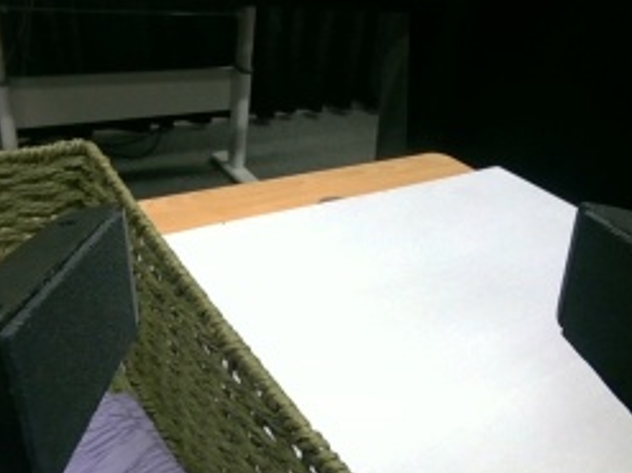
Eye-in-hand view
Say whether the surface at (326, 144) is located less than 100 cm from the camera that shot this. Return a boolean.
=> false
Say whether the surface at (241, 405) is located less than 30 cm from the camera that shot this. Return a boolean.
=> true
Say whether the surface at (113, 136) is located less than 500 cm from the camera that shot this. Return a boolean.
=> true
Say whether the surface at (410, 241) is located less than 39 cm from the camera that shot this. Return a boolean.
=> false
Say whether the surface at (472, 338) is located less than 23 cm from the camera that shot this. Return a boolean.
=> false
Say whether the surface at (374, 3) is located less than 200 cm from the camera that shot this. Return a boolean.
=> true
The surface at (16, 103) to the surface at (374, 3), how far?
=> 104 cm
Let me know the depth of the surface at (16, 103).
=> It's roughly 158 cm from the lens.
